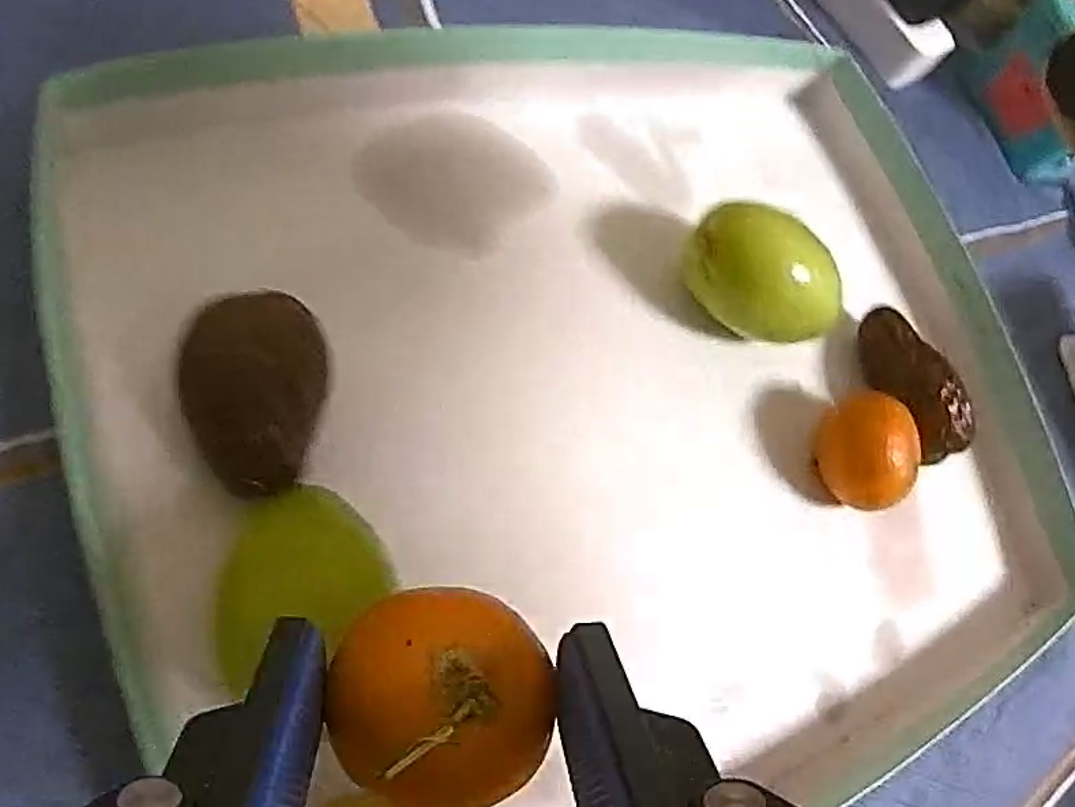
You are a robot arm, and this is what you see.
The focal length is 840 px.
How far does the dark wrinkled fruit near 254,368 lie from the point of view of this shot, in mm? 170 mm
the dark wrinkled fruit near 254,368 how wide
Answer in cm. 3.2 cm
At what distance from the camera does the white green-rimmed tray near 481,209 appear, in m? 0.235 m
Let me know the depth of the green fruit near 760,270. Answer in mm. 215 mm
